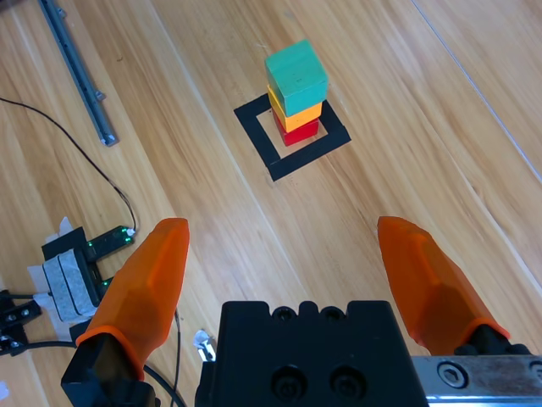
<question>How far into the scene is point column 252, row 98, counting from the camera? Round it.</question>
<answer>16 inches.</answer>
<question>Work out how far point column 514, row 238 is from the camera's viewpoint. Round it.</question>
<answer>14 inches.</answer>
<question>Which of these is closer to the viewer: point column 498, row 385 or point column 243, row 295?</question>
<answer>Point column 498, row 385.</answer>
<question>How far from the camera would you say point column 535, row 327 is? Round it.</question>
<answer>13 inches.</answer>
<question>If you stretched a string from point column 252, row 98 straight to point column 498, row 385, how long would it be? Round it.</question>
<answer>15 inches.</answer>
